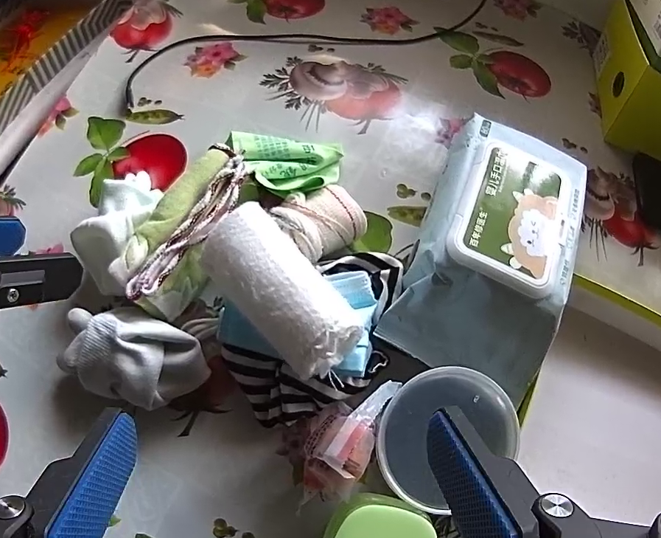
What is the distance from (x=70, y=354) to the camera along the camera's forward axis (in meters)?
0.239

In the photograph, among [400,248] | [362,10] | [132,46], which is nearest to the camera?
[400,248]

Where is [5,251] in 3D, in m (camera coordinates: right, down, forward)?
(-0.150, -0.010, 0.171)

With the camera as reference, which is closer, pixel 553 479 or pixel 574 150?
pixel 553 479

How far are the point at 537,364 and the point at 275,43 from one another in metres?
0.363

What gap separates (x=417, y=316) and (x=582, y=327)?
0.132 meters

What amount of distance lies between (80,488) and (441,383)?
169 millimetres

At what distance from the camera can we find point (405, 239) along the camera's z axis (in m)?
0.310

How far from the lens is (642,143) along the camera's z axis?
336 millimetres

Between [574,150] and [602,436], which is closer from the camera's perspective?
[602,436]

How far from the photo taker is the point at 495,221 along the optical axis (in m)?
0.237

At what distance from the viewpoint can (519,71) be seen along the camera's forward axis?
0.392m

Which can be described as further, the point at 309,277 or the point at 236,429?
the point at 236,429

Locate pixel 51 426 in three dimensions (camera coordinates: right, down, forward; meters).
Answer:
(-0.188, 0.107, 0.252)

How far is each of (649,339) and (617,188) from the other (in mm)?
137

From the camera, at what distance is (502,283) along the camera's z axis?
0.738ft

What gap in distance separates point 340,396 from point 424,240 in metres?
0.098

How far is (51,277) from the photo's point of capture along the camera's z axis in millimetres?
147

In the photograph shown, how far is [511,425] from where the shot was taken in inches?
7.77

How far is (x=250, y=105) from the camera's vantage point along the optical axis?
36.5 centimetres

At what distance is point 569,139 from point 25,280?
1.343ft

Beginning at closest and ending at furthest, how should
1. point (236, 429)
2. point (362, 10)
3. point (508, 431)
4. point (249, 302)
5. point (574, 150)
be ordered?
point (508, 431) < point (249, 302) < point (236, 429) < point (574, 150) < point (362, 10)

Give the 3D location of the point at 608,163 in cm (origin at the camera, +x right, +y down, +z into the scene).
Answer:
(25.2, -9.6, 34.6)
